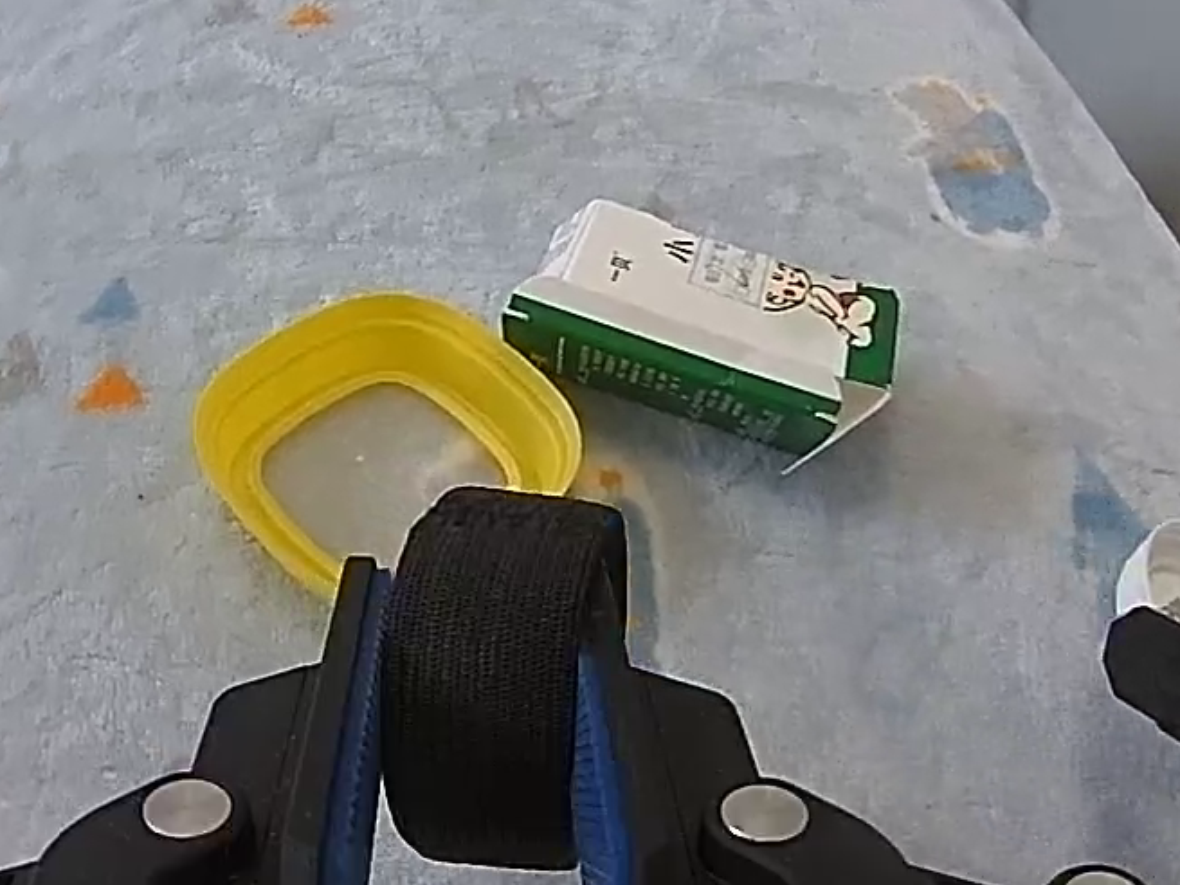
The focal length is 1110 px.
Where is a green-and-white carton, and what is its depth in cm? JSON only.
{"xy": [737, 341], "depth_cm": 23.7}
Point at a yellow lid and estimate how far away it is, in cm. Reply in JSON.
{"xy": [368, 341], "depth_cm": 25.0}
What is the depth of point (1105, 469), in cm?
25.5
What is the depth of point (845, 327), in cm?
24.4
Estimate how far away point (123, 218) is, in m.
0.29
